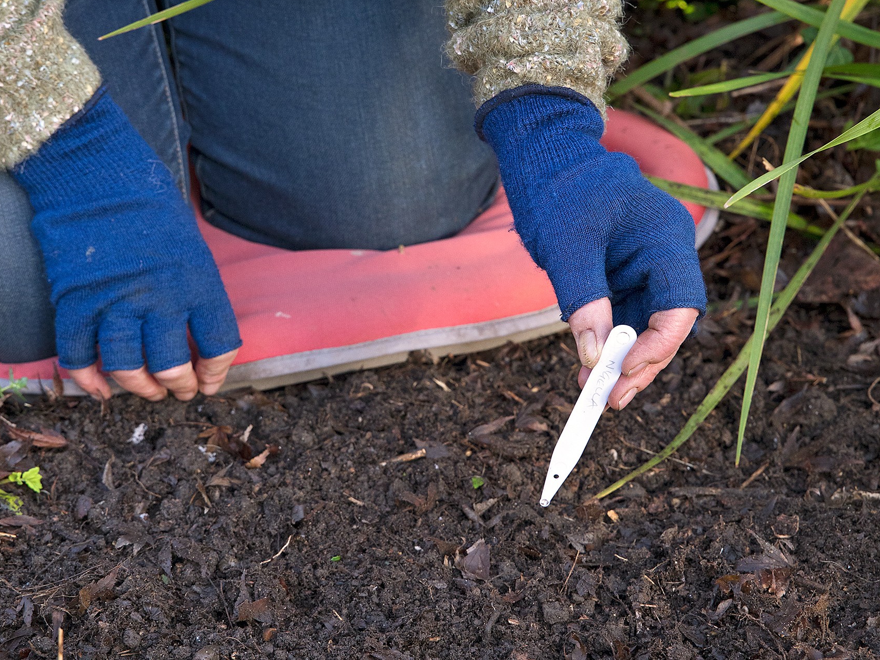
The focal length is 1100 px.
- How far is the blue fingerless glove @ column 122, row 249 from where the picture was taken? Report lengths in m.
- 0.606 m, roughly.
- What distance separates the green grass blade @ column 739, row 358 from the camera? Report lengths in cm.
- Looks like 61.6 cm.
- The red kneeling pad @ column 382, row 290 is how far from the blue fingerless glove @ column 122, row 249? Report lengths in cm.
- That's roughly 16.8 cm.
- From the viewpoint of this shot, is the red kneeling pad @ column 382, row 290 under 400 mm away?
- no
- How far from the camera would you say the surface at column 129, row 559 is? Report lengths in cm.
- About 55.1 cm.
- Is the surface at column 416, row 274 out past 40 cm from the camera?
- yes
